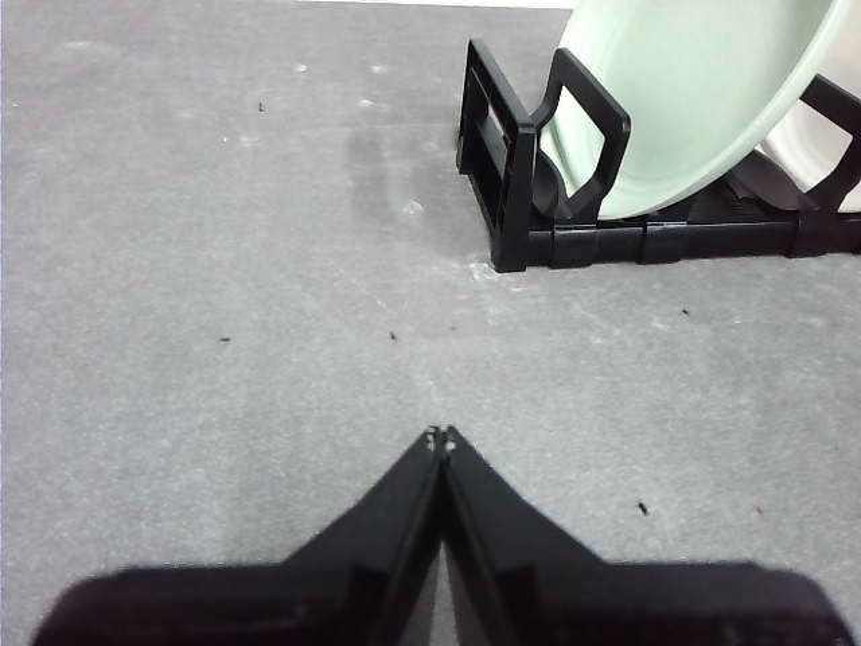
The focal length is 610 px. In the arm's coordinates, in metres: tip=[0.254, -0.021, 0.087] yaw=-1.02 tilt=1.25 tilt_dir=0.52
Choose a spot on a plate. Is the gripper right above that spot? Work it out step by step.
Plate: at (704, 73)
Where the gripper would land: (422, 626)
Gap right in the picture ≈ 0.132 m
Gap up in the picture ≈ 0.230 m
Picture right, in the arm's axes = (cos(yaw), sin(yaw)) = (cos(-1.02), sin(-1.02)) = (0.523, -0.852)
Picture up, in the arm's axes = (-sin(yaw), cos(yaw)) = (0.852, 0.523)
Move = gap right * picture right + gap up * picture up = 0.132 * (0.523, -0.852) + 0.230 * (0.852, 0.523) = (0.265, 0.008) m
Goal = tip + move = (0.254, -0.021) + (0.265, 0.008) = (0.519, -0.013) m
Distance to move = sqrt(0.265^2 + 0.008^2) = 0.265 m
Lined up (within 0.02 m)? 0.265 >= 0.02, so no
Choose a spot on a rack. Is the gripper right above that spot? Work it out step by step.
Rack: at (751, 211)
Where the gripper would land: (422, 626)
Gap right in the picture ≈ 0.190 m
Gap up in the picture ≈ 0.237 m
Picture right, in the arm's axes = (cos(yaw), sin(yaw)) = (cos(-1.02), sin(-1.02)) = (0.523, -0.852)
Picture up, in the arm's axes = (-sin(yaw), cos(yaw)) = (0.852, 0.523)
Move = gap right * picture right + gap up * picture up = 0.190 * (0.523, -0.852) + 0.237 * (0.852, 0.523) = (0.301, -0.038) m
Goal = tip + move = (0.254, -0.021) + (0.301, -0.038) = (0.555, -0.059) m
Distance to move = sqrt(0.301^2 + (-0.038)^2) = 0.303 m
Lined up (within 0.02 m)? 0.303 >= 0.02, so no
